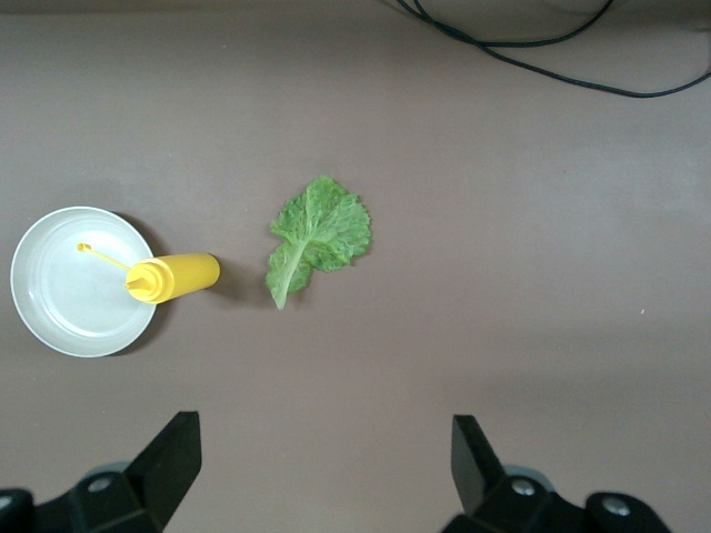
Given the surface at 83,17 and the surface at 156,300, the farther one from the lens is the surface at 83,17.
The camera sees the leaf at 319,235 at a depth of 545 millimetres.
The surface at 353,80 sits 550 millimetres from the camera.
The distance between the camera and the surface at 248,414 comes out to 586 millimetres.
